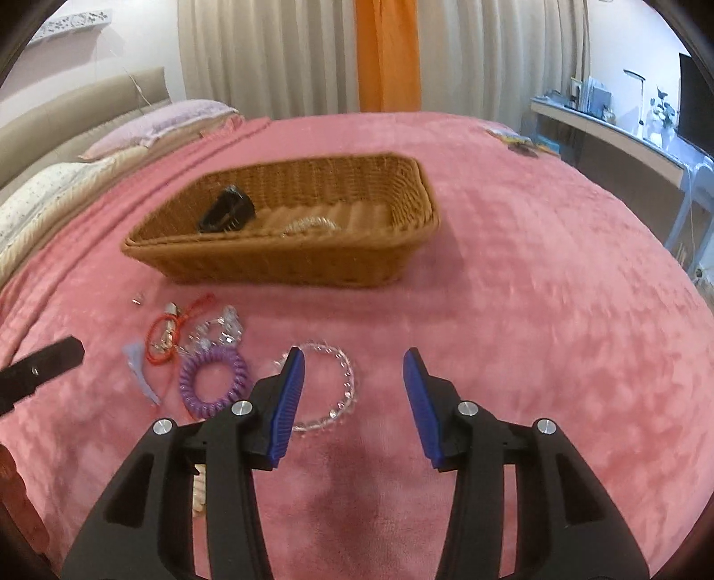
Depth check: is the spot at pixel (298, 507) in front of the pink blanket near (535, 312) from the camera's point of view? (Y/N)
Y

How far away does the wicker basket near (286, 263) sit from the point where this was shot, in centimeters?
Roughly 19.7 centimeters.

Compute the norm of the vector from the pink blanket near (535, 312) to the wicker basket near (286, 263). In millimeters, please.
It's about 197 millimeters.

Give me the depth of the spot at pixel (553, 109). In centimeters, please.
Maybe 110.8 centimeters.

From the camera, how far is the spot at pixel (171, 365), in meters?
0.167 meters from the camera.

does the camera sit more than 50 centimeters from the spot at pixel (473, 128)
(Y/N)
Y

